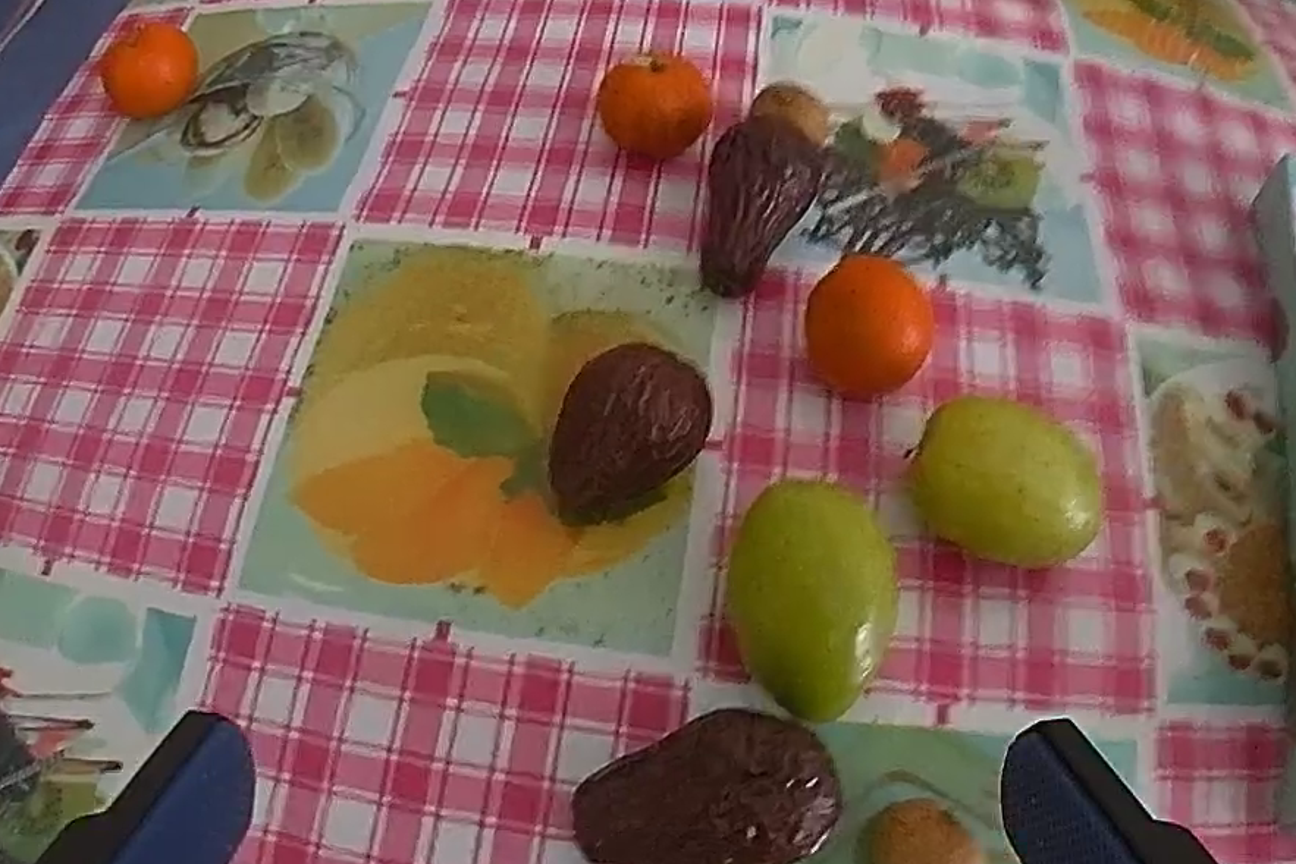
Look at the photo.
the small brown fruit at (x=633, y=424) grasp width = 4.5 centimetres.
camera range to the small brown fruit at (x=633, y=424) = 21.0 centimetres.
